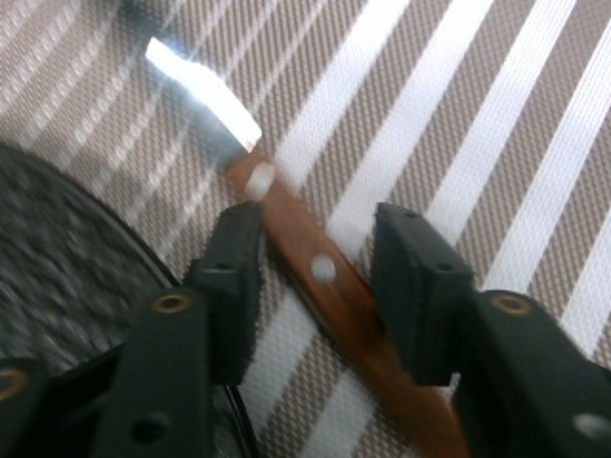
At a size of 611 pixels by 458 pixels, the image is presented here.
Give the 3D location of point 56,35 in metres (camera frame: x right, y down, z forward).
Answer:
(-0.074, -0.058, 0.119)

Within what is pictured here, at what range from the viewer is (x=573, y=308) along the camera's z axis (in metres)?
0.12

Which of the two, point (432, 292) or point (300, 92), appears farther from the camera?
point (300, 92)

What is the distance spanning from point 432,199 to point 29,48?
4.93 inches

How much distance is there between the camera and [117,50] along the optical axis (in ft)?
0.39

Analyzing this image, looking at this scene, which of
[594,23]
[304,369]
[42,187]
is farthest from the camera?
[594,23]

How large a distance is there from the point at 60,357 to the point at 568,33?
0.17 m

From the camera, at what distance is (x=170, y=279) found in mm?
87

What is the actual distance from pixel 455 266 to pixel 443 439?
0.04 meters

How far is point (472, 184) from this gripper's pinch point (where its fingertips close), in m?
0.05

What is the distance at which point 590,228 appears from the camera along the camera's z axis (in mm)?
119

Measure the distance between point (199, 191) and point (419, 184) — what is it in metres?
0.06

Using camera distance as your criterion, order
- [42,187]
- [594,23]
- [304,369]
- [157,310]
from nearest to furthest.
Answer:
[157,310]
[42,187]
[304,369]
[594,23]

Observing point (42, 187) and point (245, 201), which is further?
point (245, 201)

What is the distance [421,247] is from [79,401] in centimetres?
6.3

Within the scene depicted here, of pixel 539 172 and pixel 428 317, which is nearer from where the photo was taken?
pixel 428 317

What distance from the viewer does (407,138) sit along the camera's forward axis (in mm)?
120

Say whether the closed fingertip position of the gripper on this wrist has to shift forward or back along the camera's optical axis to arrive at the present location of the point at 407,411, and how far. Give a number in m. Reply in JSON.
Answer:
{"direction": "back", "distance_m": 0.020}

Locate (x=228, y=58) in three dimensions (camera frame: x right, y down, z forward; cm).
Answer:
(-2.3, -5.0, 12.1)

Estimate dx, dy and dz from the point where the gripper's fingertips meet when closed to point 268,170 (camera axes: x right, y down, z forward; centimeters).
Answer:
(-1.3, -2.3, 0.3)

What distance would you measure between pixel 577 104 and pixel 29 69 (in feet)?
0.53

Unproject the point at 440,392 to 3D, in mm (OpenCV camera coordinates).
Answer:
(29, 35, 91)

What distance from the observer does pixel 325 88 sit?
12.1cm

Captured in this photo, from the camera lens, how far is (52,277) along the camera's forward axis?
8.9 centimetres

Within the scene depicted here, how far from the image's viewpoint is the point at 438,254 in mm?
77

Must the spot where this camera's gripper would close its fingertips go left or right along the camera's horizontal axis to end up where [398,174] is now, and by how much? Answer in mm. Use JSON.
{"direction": "right", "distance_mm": 23}

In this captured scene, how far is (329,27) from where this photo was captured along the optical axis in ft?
0.41
